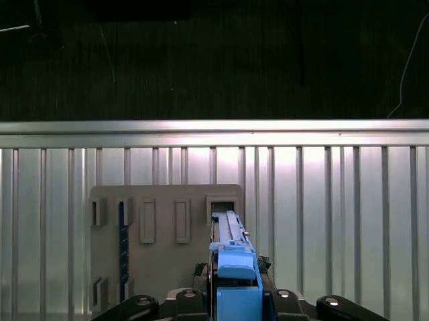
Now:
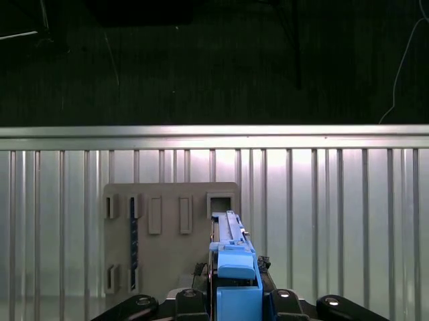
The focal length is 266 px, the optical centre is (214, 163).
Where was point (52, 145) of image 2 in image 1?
[32, 142]
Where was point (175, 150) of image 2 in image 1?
[171, 147]
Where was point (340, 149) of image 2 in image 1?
[357, 147]
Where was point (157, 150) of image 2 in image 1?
[150, 148]
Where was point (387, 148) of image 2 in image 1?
[410, 146]
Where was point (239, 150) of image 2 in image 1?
[243, 147]
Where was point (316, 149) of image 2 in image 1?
[329, 147]
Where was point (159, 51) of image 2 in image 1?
[157, 47]
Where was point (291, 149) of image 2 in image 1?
[301, 147]
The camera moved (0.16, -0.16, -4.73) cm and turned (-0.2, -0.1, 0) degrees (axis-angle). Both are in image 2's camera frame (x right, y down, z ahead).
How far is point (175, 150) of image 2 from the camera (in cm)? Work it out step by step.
In image 1: (171, 147)
Lens distortion: small
Corrected for the turn = (171, 147) rotated by (0.2, 0.1, 0) degrees = (171, 146)
Disparity in x = 171 - 175 = -4 px, too small to triangulate
Depth ≈ 41.4 cm
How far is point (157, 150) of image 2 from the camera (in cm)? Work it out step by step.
In image 1: (150, 148)
Lens distortion: small
Corrected for the turn = (150, 148) rotated by (0.2, 0.1, 0) degrees = (150, 147)
Disparity in x = 150 - 157 = -7 px, too small to triangulate
Depth ≈ 41.4 cm
